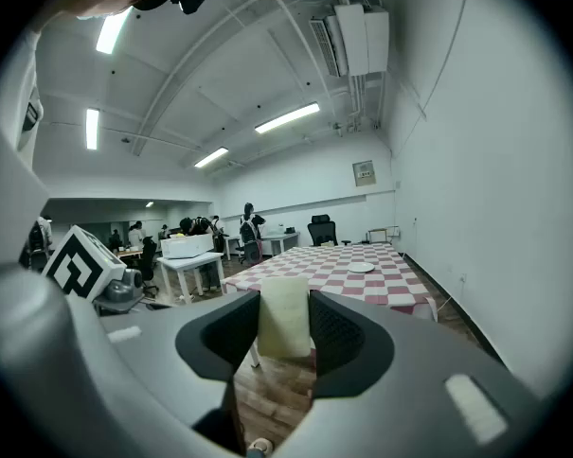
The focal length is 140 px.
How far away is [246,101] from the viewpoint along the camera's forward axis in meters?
2.105

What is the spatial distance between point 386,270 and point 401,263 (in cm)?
12.4

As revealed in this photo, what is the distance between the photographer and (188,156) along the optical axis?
11.869 feet

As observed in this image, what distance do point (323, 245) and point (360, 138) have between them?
2.667m

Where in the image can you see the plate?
(362, 267)

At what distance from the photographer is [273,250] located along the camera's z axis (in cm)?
422.9

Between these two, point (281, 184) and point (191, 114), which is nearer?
point (191, 114)

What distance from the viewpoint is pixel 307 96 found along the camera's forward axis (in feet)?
6.503

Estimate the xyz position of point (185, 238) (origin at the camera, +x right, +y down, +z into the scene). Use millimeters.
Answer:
(-1194, 126, 1486)

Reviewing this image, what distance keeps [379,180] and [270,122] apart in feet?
8.317

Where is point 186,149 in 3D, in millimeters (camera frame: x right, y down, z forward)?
(-2881, -2244, 3271)

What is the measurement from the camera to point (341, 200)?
324.2 cm

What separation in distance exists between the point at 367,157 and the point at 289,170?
196.2cm

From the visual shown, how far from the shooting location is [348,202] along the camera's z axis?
317.6 centimetres

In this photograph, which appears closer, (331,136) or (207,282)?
(207,282)

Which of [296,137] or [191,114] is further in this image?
[296,137]

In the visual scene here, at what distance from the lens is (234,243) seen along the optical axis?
5.000 meters

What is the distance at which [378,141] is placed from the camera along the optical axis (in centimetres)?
261.5
